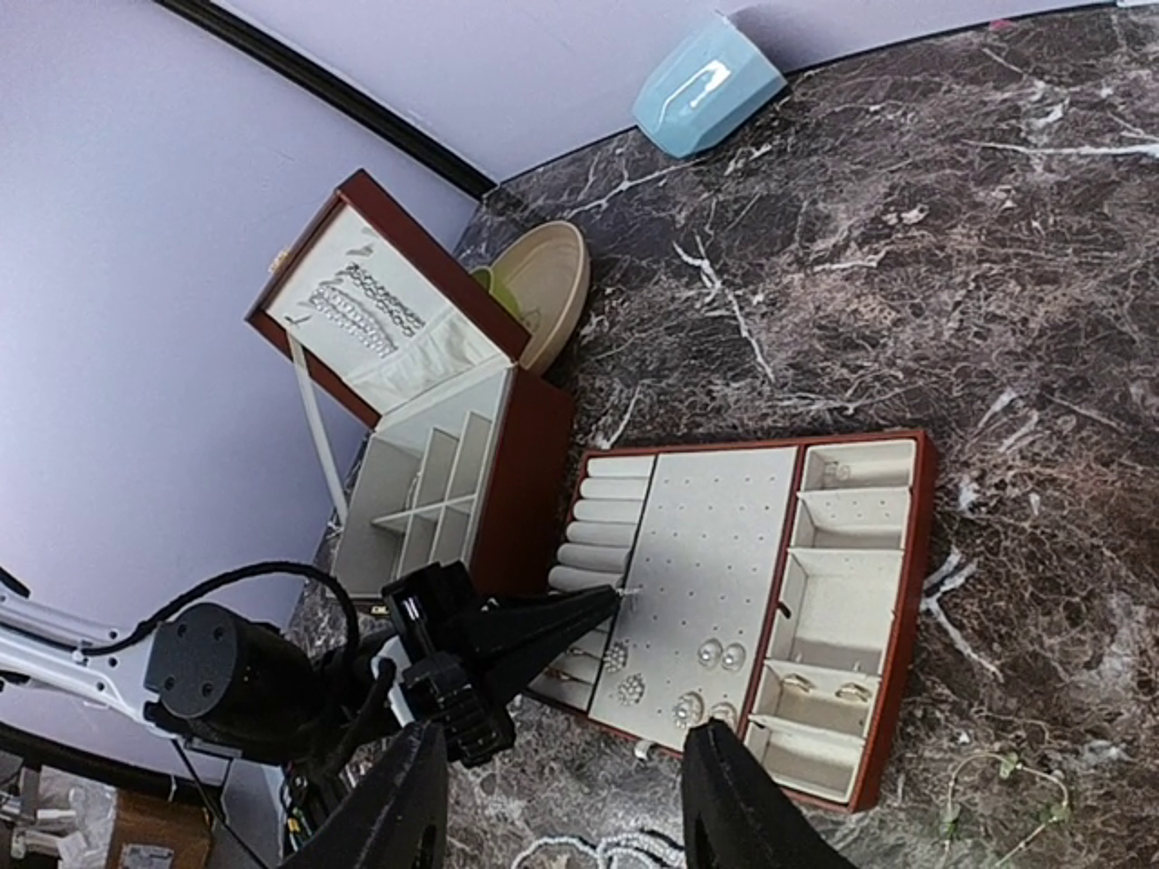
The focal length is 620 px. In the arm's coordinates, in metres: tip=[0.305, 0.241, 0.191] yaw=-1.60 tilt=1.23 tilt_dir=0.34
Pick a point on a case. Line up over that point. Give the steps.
Case: pixel (766, 562)
Where the gripper would land: (899, 760)
Offset right in the image: about -0.036 m
Offset up in the image: about 0.096 m
Image right, in the arm's axes = (cos(yaw), sin(yaw)) = (cos(-1.60), sin(-1.60)) = (-0.029, -1.000)
Image up, in the arm's axes = (-sin(yaw), cos(yaw)) = (1.000, -0.029)
Move = offset right * image right + offset up * image up = -0.036 * (-0.029, -1.000) + 0.096 * (1.000, -0.029) = (0.097, 0.033) m
Target = tip + move = (0.305, 0.241) + (0.097, 0.033) = (0.402, 0.274) m
Distance to move = sqrt(0.097^2 + 0.033^2) = 0.102 m
Already lined up (within 0.02 m)? 0.102 >= 0.02, so no
